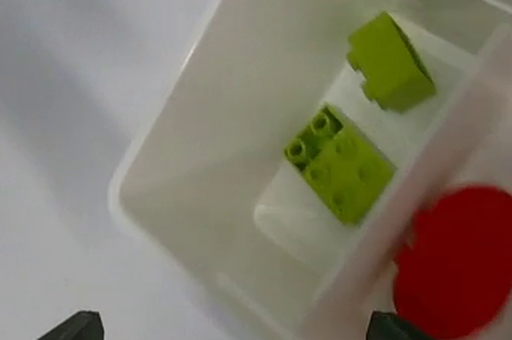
If someone looks at a mirrored copy of this photo, which side, left or right, should they search for the yellow-green legos near 341,163? Left.
If I poke the yellow-green legos near 341,163 on its right side, will it slide toward the centre of the photo? Yes.
